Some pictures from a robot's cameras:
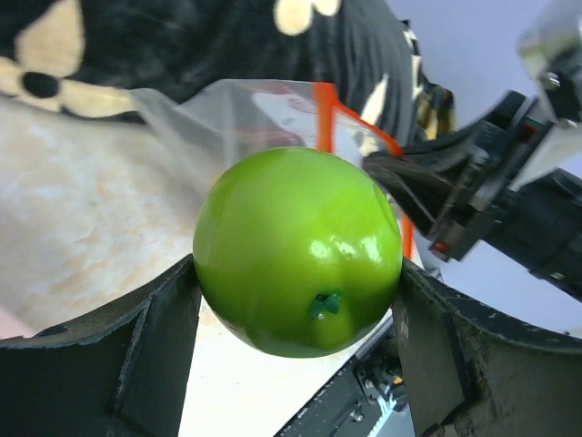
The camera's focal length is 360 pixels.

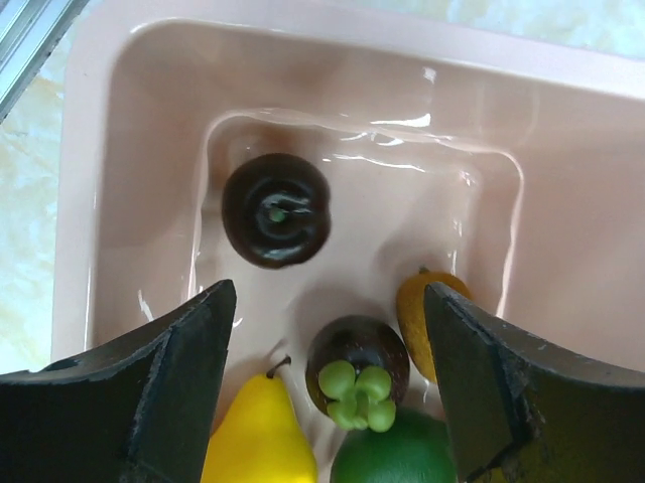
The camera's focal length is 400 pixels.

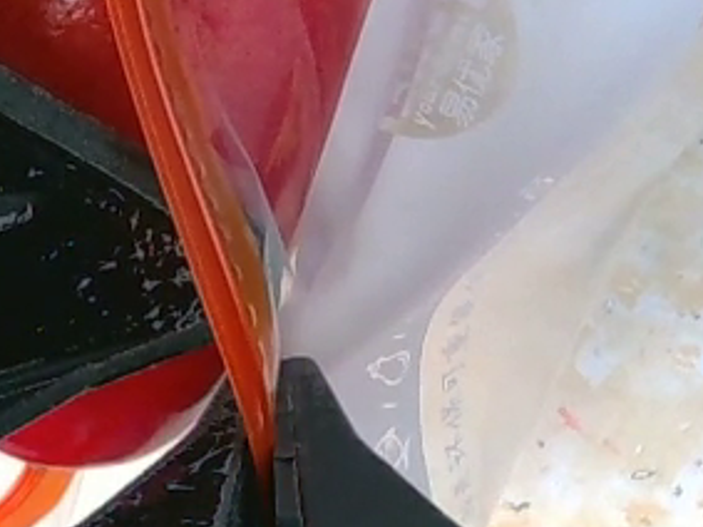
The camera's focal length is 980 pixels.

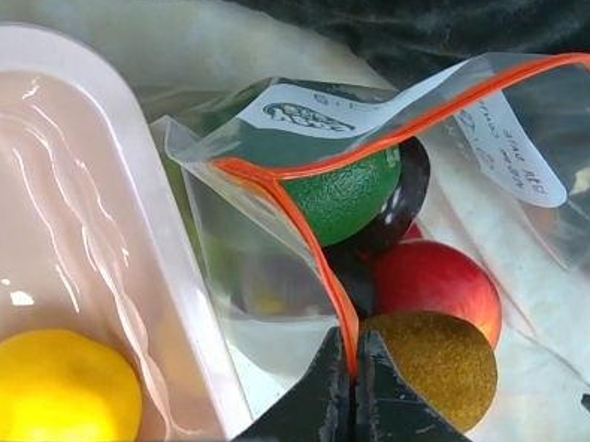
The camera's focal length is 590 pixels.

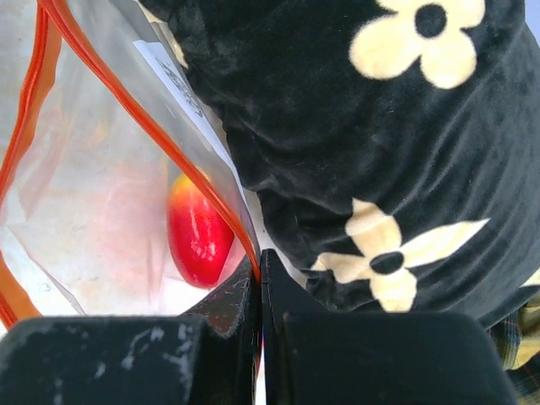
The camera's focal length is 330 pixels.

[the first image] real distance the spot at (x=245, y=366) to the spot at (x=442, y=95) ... 57.7 cm
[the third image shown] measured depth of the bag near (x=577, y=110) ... 34.6 cm
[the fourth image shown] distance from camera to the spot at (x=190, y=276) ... 18.8 cm
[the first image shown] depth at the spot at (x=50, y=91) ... 31.1 cm
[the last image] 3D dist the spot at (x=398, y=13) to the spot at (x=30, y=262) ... 37.5 cm
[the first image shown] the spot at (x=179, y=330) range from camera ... 11.2 cm
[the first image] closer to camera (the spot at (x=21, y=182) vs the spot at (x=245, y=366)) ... The spot at (x=21, y=182)
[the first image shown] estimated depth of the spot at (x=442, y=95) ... 65.9 cm
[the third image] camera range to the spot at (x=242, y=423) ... 11.3 cm
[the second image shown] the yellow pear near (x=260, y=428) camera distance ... 22.8 cm
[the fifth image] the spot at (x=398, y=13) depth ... 22.0 cm
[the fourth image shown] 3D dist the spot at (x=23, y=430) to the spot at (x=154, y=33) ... 20.1 cm
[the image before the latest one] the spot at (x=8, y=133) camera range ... 29.3 cm
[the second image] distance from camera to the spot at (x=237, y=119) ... 23.9 cm
